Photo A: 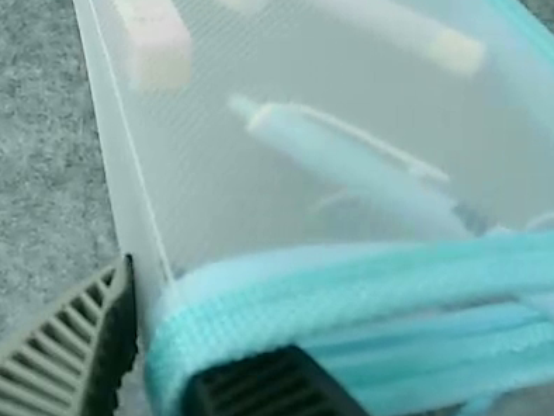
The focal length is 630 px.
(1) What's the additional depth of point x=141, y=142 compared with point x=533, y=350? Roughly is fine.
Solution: roughly 36mm
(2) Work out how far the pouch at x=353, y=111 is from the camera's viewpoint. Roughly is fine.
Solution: roughly 201mm
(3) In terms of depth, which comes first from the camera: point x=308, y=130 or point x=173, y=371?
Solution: point x=173, y=371
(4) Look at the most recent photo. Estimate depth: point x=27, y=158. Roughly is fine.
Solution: roughly 190mm
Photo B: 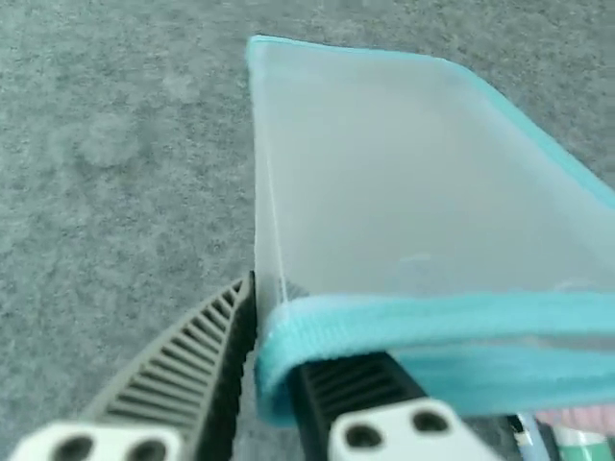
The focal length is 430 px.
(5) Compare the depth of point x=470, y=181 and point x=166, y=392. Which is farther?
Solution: point x=470, y=181
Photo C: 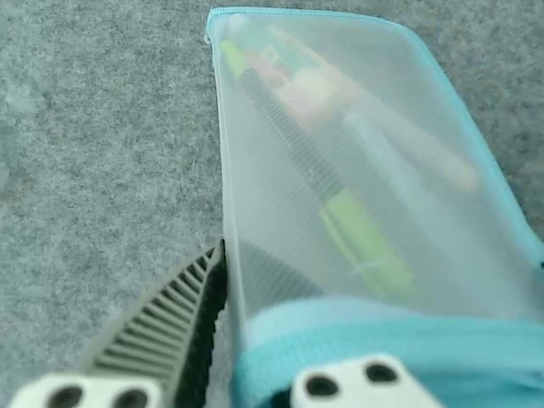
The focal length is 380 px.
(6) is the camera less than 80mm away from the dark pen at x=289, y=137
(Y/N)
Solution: N
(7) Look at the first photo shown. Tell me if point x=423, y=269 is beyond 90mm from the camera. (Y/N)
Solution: Y
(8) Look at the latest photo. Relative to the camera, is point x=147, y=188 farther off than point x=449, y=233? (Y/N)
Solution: Y
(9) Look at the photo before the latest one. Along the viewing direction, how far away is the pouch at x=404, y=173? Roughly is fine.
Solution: roughly 213mm
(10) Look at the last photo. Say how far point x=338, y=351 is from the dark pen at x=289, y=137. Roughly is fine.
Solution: roughly 110mm
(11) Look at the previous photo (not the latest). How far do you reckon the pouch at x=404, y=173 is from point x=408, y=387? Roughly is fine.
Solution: roughly 145mm
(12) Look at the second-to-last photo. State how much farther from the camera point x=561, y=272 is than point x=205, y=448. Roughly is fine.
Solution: roughly 130mm
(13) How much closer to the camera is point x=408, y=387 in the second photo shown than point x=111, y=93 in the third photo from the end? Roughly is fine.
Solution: 106mm
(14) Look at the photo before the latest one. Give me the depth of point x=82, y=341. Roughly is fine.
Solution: roughly 189mm
